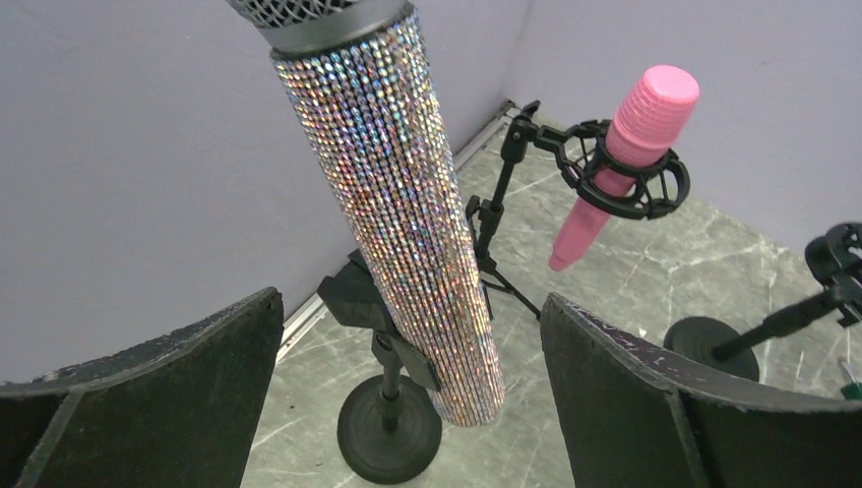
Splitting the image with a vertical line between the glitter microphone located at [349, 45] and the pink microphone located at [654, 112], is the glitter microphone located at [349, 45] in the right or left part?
Left.
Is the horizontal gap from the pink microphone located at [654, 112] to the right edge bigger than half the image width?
No.
